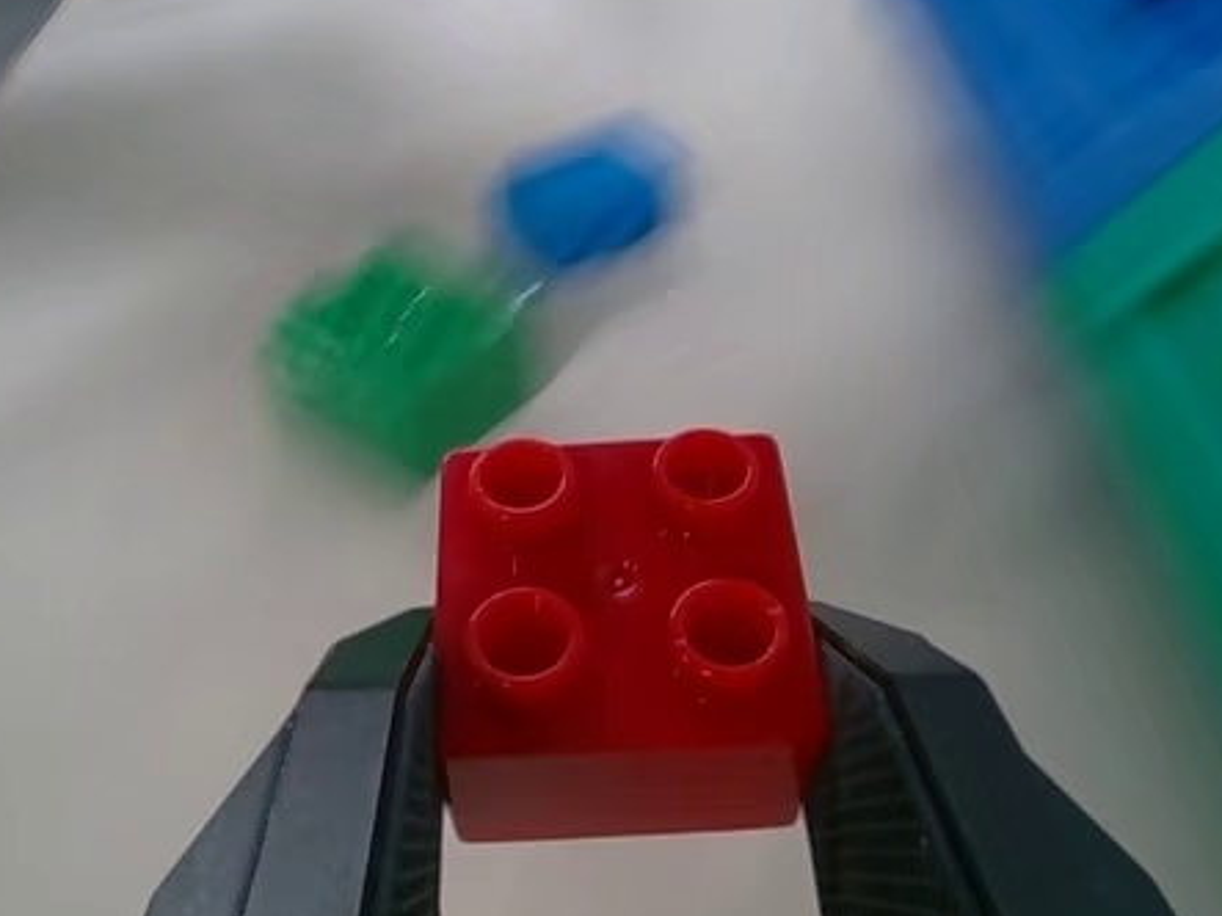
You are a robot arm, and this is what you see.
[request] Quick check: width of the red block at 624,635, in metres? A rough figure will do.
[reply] Roughly 0.03 m.
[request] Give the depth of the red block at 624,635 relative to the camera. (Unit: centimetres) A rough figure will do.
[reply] Depth: 9 cm.
